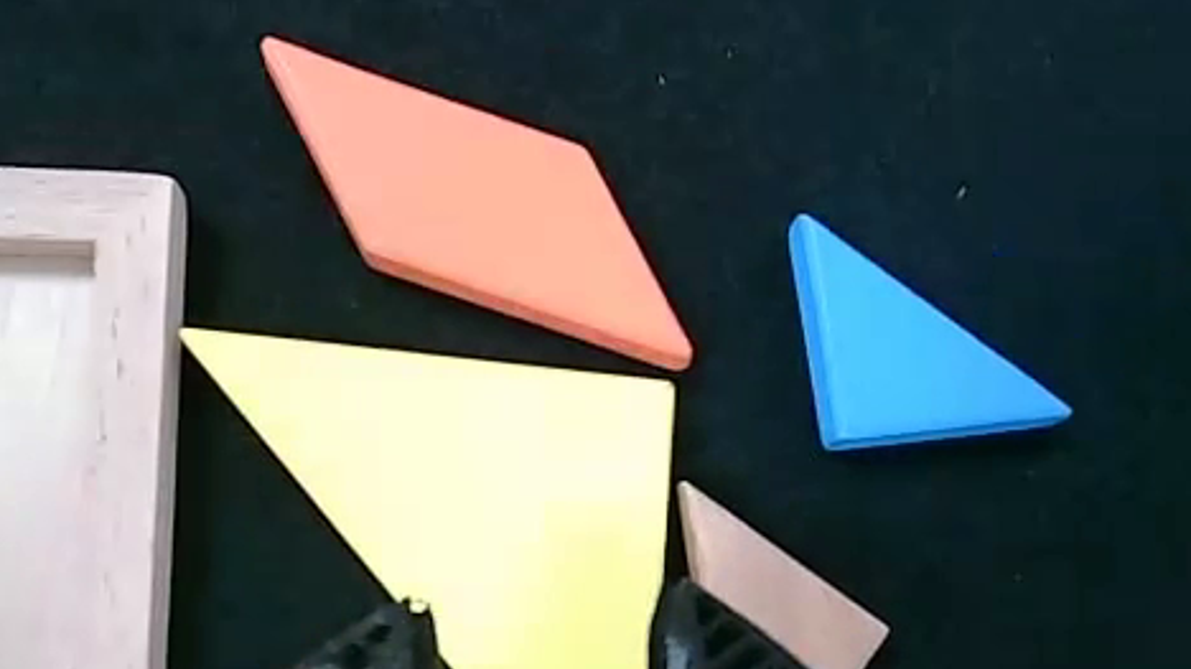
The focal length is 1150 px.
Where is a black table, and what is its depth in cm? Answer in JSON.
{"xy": [1159, 95], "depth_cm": 18.2}
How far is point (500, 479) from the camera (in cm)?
16.0
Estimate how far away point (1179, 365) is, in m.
0.17
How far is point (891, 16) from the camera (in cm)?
18.1
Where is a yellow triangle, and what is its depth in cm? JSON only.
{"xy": [497, 502], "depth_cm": 15.9}
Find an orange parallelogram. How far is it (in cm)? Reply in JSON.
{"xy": [479, 197], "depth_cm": 16.7}
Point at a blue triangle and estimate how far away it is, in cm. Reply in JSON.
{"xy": [902, 352], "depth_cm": 16.4}
